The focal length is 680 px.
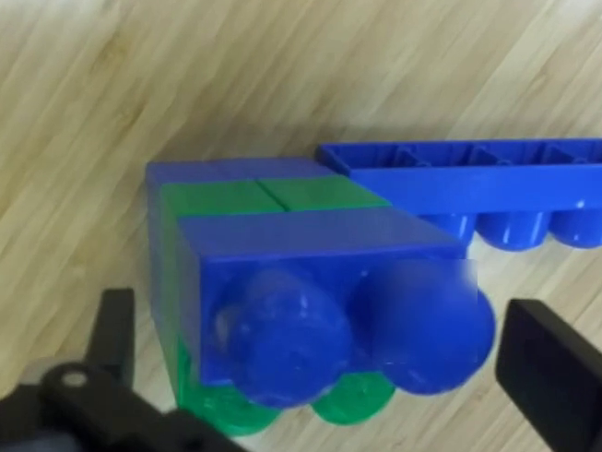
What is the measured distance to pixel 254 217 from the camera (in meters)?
0.179

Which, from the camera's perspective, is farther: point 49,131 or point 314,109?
point 314,109

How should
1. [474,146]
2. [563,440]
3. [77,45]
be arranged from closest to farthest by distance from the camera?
[563,440] < [77,45] < [474,146]

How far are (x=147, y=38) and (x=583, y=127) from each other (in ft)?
0.605

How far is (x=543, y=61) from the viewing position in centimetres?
28.8

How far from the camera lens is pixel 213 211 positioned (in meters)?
0.184

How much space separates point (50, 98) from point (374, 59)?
12.2cm

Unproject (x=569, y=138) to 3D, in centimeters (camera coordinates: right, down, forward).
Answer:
(10.6, -3.5, 29.1)

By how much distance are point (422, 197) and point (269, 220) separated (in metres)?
0.087

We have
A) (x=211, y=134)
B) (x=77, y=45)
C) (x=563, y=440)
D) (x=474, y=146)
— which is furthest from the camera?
(x=474, y=146)

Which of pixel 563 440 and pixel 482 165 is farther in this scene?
pixel 482 165

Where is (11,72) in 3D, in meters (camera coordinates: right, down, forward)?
(-0.101, -0.054, 0.225)

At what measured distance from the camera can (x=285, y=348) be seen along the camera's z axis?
0.134 metres

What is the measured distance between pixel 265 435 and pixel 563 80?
194 millimetres

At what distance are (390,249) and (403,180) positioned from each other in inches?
3.58

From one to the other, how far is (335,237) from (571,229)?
0.510 feet

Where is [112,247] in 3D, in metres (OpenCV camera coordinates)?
(-0.073, 0.008, 0.254)

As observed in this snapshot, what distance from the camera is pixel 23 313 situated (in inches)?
9.83

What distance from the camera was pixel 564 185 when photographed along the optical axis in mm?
266

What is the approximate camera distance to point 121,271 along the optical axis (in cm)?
25.7

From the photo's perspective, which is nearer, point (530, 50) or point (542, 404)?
point (542, 404)

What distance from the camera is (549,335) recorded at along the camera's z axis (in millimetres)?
149

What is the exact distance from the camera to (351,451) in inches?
12.49
